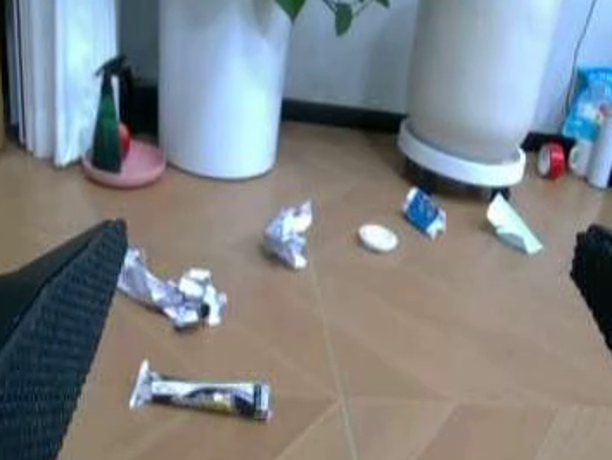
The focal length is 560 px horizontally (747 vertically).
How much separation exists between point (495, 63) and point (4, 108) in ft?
4.36

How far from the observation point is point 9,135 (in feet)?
4.92

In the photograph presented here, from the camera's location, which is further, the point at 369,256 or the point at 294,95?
the point at 294,95

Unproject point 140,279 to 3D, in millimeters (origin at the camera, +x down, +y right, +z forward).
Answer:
(67, -298, 1009)

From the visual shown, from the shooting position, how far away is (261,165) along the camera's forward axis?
5.184ft

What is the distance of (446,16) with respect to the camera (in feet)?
5.04

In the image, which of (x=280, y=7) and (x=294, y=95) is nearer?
(x=280, y=7)

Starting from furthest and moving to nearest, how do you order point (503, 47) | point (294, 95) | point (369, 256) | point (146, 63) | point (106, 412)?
1. point (294, 95)
2. point (146, 63)
3. point (503, 47)
4. point (369, 256)
5. point (106, 412)

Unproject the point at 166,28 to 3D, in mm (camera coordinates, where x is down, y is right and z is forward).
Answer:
(-390, -359, 1446)

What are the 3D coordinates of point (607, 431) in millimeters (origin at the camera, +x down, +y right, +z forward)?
(259, 517, 950)

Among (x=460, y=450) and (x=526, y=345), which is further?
(x=526, y=345)

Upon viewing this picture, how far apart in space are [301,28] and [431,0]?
0.53 m

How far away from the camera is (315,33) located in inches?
77.52

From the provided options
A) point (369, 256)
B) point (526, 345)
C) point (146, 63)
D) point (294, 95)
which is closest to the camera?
point (526, 345)

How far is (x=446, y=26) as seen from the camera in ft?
5.06

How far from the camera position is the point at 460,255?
1387 millimetres

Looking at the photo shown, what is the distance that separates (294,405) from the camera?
883 mm

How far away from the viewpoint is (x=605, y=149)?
1.94 metres

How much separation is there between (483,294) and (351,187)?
0.49 meters

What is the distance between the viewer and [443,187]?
1.74 meters

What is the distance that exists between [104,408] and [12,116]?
2.931ft

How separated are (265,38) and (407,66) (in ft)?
2.46

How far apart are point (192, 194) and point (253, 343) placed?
524 millimetres
